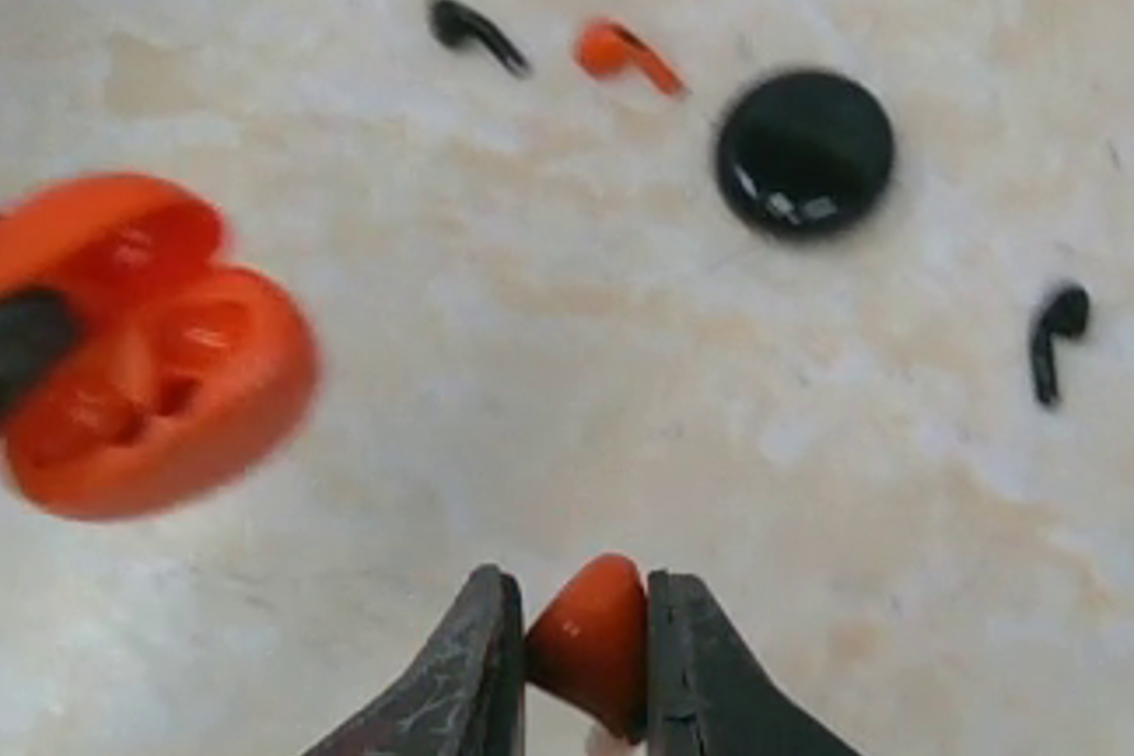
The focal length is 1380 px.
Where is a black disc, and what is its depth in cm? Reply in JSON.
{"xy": [803, 141], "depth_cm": 36.2}
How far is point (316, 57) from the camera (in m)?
0.403
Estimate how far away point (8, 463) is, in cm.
19.7
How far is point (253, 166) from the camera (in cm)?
39.5
